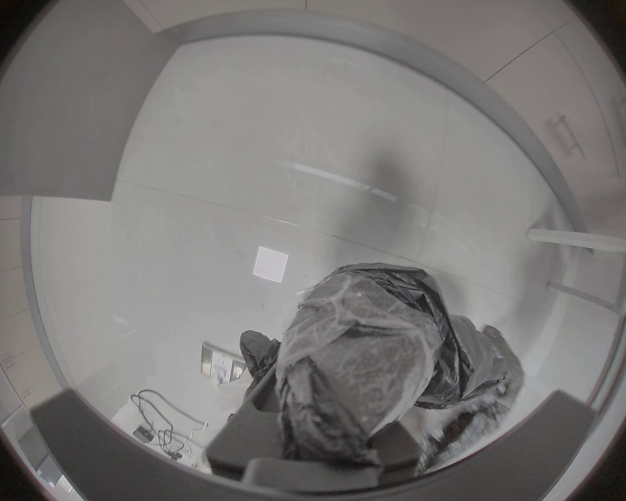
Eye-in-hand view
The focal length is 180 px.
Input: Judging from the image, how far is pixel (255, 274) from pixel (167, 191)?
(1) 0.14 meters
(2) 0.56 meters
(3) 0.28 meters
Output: 3
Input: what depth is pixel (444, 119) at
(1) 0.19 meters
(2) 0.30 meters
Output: 2
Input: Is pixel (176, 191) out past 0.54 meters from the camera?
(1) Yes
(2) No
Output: 2
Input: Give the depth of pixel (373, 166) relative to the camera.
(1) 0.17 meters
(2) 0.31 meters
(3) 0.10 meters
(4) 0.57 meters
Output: 2
